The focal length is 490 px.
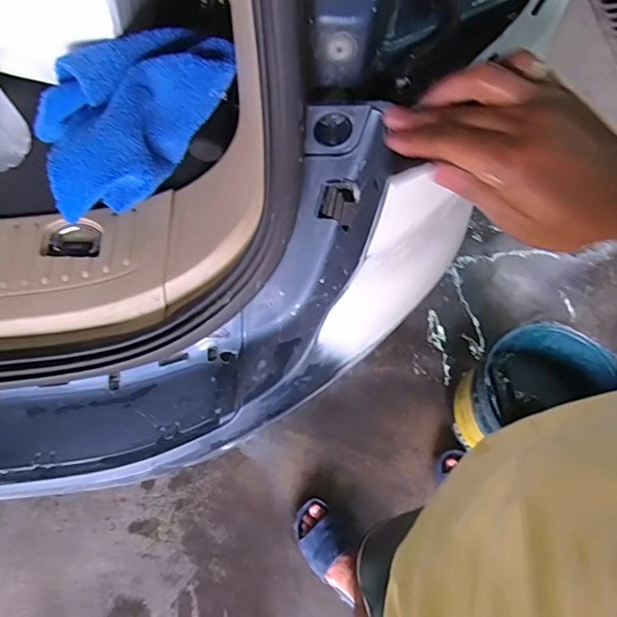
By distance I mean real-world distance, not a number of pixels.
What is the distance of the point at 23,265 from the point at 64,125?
154 mm

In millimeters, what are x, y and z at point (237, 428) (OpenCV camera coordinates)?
(-79, 133, 546)

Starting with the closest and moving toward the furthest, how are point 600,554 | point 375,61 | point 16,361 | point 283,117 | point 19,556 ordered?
point 600,554
point 283,117
point 375,61
point 16,361
point 19,556

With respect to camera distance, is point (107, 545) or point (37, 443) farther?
point (107, 545)

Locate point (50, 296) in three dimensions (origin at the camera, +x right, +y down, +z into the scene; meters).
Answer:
(-0.263, -0.012, 0.503)

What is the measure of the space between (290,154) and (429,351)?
114.9 cm

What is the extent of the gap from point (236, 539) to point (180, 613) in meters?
0.198

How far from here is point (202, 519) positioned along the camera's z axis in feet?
3.982

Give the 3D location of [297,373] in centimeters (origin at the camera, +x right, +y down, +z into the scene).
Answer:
(-1.2, 7.0, 53.5)

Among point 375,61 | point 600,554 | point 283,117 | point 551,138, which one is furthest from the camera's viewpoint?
point 375,61

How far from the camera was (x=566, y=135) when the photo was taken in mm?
287

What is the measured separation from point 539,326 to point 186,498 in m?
0.937

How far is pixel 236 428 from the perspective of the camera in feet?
1.785

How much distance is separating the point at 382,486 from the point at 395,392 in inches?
9.68

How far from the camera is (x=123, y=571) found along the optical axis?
3.831 feet

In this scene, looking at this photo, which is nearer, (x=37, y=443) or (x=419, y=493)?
(x=37, y=443)

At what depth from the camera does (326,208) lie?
0.440 m

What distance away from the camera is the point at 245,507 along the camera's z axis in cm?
123.5

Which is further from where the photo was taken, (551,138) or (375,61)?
(375,61)

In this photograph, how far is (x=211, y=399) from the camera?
1.741ft

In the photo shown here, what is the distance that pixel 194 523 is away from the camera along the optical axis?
1.209 metres

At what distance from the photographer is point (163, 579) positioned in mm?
1170

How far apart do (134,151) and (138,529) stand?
1.021 m
